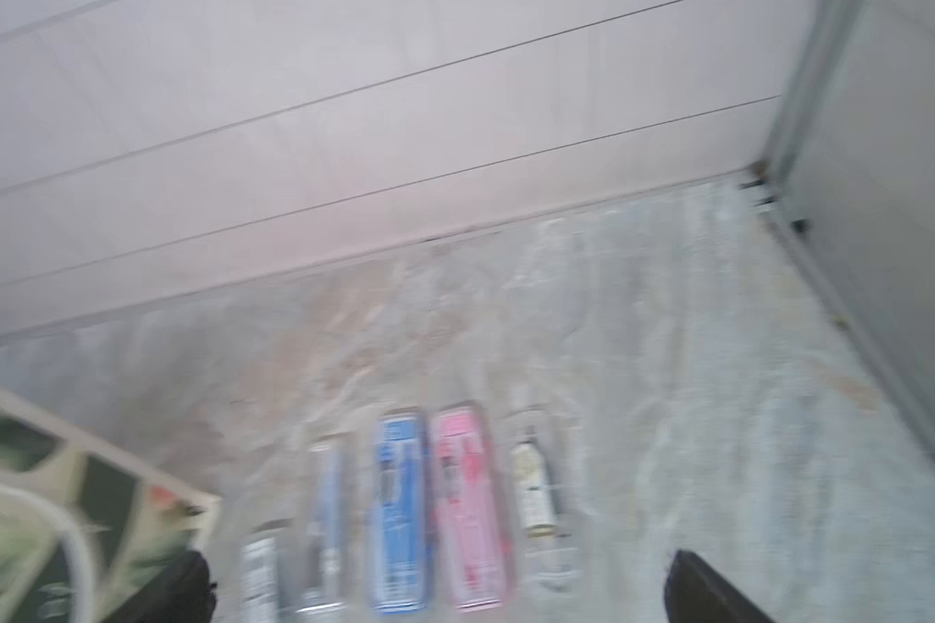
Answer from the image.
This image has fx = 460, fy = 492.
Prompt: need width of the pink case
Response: 51 mm

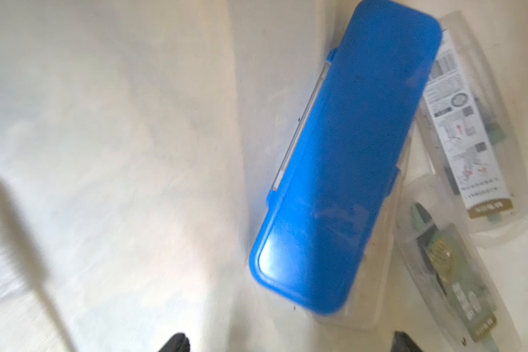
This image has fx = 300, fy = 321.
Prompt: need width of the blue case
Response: 53 mm

